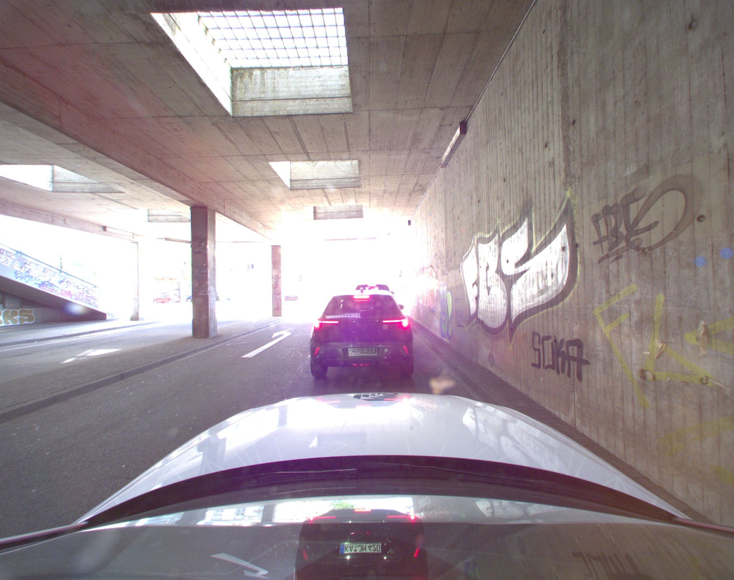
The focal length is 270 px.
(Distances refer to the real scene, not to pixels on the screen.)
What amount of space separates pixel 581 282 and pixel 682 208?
0.97m

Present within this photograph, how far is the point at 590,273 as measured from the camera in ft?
8.40

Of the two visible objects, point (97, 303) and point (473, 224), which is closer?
point (473, 224)

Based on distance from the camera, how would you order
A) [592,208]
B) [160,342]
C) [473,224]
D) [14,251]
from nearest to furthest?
[592,208], [473,224], [160,342], [14,251]

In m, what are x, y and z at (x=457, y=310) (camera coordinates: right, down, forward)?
(2.03, 0.52, 6.54)

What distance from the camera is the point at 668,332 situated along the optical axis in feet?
6.25

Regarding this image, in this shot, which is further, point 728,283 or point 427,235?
point 427,235

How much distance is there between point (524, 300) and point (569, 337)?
863 mm

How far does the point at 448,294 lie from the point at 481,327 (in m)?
2.23

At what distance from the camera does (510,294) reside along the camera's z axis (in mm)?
4042

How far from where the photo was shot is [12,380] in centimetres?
452

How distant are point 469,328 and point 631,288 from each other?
12.0ft

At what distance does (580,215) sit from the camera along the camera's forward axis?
8.72 feet

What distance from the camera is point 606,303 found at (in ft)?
7.82

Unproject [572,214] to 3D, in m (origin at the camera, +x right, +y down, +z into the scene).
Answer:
(2.01, -0.73, 2.76)

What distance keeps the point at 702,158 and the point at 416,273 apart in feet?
33.9

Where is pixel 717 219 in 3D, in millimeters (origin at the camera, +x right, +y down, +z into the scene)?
(2047, -403, 1629)

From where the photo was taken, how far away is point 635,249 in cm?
213

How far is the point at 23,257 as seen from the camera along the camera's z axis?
11880 mm

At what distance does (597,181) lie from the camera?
8.09ft

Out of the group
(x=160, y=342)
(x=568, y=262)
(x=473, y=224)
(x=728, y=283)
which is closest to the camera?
(x=728, y=283)

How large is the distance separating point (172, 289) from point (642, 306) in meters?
59.5
